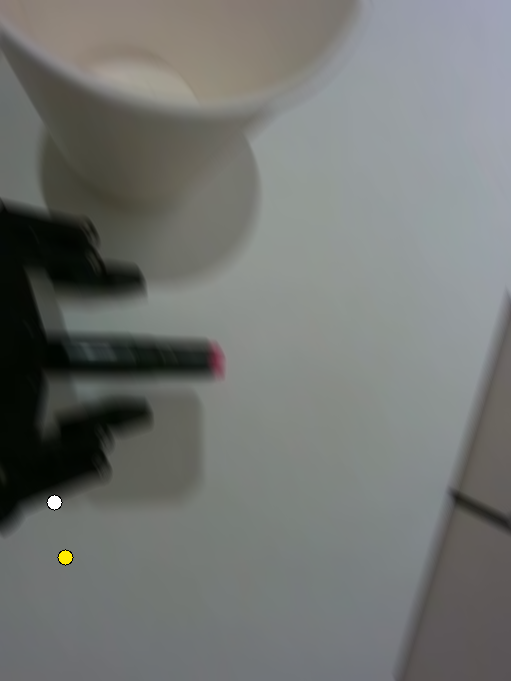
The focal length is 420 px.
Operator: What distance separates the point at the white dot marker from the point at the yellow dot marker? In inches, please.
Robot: 1.0
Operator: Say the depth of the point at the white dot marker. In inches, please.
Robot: 7.3
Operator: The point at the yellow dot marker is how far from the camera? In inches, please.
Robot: 7.3
